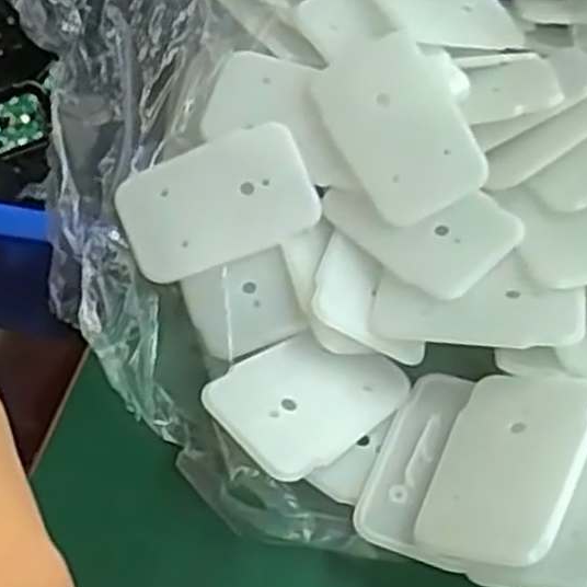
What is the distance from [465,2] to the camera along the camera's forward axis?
1.193 feet

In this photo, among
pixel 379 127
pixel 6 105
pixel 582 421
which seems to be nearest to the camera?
pixel 582 421

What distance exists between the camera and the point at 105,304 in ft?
0.982

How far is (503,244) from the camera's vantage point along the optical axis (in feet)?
0.981

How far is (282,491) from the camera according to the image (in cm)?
28.0

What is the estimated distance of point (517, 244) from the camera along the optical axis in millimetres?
299

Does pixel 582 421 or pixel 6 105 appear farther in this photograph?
pixel 6 105

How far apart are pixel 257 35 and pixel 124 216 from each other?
91 mm

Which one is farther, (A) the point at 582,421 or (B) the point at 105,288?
(B) the point at 105,288

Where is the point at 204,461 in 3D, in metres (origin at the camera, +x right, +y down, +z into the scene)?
(-0.030, 0.057, 0.291)

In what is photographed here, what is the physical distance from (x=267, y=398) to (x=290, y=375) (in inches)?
0.54

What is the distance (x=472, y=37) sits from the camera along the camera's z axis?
34.7 centimetres

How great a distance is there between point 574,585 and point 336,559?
0.265 feet

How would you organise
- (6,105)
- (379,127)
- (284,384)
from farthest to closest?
1. (6,105)
2. (379,127)
3. (284,384)

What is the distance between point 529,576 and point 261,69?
205 mm

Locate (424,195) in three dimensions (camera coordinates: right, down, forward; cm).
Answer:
(4.6, -3.4, 30.9)

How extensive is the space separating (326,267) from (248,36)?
10.2 centimetres

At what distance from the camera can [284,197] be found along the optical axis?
31.9 cm

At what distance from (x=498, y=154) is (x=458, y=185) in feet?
0.078

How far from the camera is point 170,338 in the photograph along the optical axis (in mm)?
312

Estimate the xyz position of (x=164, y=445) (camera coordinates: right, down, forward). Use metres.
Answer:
(-0.044, 0.051, 0.293)

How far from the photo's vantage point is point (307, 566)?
0.283 m
